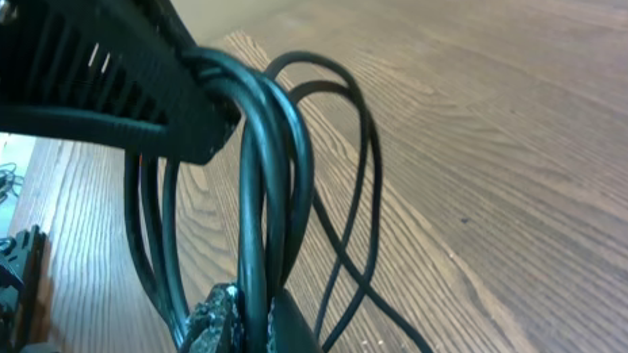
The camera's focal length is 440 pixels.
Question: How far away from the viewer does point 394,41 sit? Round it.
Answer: Around 65 cm

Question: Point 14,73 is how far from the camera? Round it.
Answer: Around 10 cm

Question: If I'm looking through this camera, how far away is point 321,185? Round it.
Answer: Around 45 cm

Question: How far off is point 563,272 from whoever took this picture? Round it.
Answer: Around 32 cm

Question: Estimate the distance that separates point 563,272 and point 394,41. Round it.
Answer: Around 42 cm

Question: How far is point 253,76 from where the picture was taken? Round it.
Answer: Around 11 cm

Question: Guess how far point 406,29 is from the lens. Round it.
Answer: Around 66 cm

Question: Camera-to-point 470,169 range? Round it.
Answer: Around 42 cm

